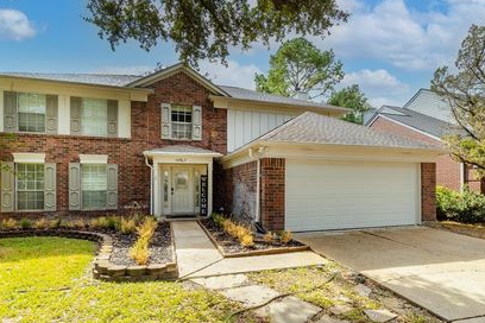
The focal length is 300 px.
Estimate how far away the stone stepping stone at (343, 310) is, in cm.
371.3
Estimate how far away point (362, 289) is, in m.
4.39
